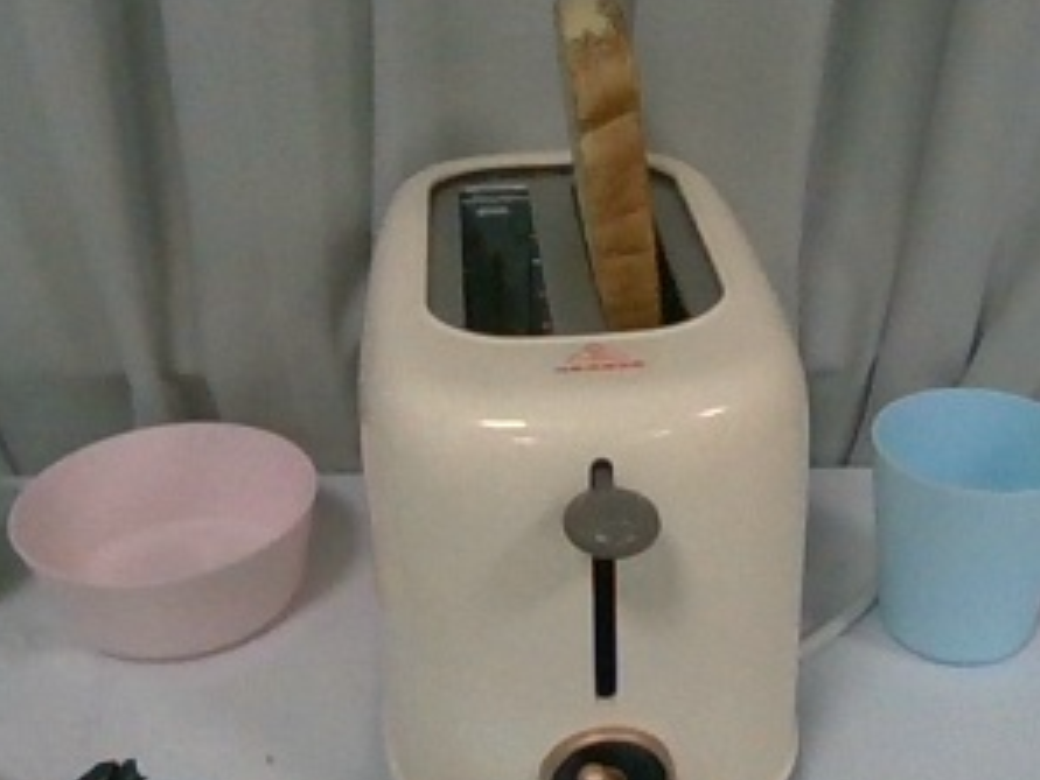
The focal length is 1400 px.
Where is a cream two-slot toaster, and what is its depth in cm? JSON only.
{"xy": [586, 491], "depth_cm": 36.3}
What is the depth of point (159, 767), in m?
0.49
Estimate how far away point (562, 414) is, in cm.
36.8
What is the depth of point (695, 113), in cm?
52.9
